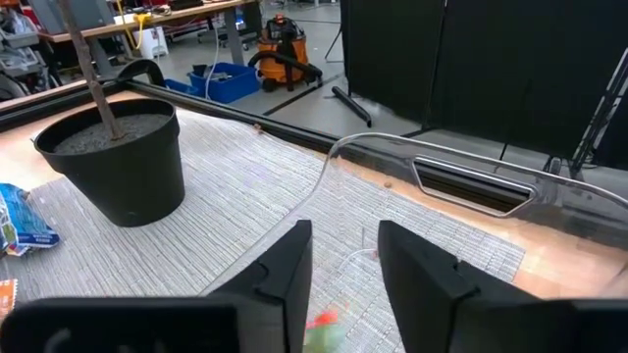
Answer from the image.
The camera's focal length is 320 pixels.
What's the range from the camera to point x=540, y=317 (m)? 0.040m
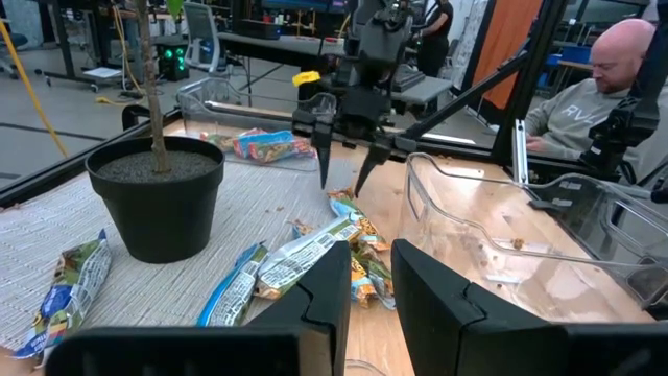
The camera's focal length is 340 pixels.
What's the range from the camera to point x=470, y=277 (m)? 0.381m
